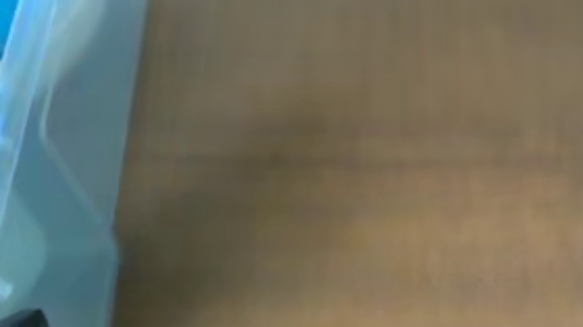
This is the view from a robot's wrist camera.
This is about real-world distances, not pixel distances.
- straight-line distance the spot at 44,157 to the spot at 23,11: 2.2 in
- the spot at 140,321 range from camera: 13.4 in
- 3D dist the spot at 371,317 to the spot at 355,67: 5.7 in
- larger camera distance the spot at 407,294 or the spot at 44,157: The spot at 407,294
- sensor-to-spot at 371,317 distance: 12.5 in
- the spot at 219,109 z-depth: 15.4 in
- est. distance the spot at 407,294 to the spot at 140,321: 5.0 in
